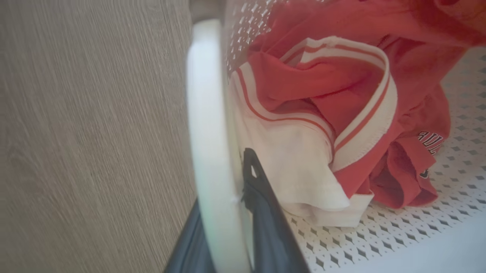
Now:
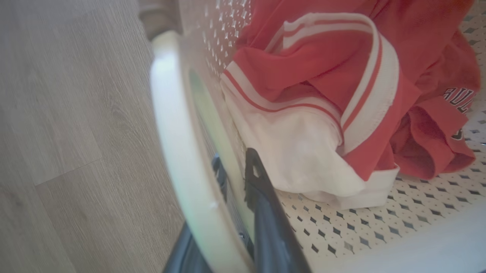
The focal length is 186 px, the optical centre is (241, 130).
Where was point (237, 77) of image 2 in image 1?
moved
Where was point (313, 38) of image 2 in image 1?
moved
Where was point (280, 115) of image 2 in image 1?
moved
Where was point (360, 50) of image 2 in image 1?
moved
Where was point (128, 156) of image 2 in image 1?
[39, 235]
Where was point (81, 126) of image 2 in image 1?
out of view
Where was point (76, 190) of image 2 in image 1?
out of view
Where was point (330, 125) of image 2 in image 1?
moved
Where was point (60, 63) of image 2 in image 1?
out of view
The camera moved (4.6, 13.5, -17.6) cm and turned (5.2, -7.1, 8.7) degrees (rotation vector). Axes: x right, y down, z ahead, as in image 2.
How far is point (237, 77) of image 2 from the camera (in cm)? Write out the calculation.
Match in image 1: it moved, so can't triangulate
Depth by eye ~ 14.3 cm
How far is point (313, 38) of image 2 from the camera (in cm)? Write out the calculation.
Match in image 1: it moved, so can't triangulate
Depth by eye ~ 11.4 cm
